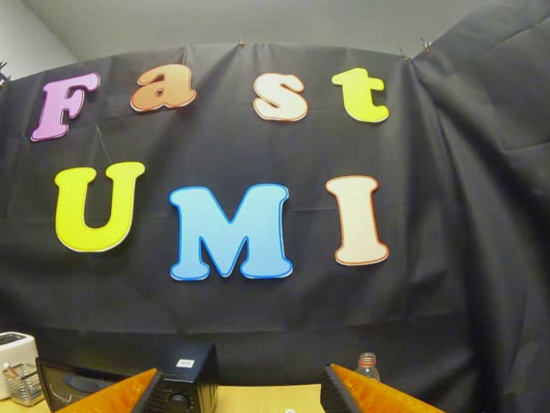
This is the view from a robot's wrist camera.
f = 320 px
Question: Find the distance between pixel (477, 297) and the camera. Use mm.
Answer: 742mm from the camera.

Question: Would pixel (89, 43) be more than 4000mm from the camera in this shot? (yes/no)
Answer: no

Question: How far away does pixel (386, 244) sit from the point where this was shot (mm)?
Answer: Somewhere near 845mm.

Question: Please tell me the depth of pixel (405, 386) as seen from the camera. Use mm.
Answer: 696mm, roughly.

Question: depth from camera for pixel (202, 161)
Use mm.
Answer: 895mm.

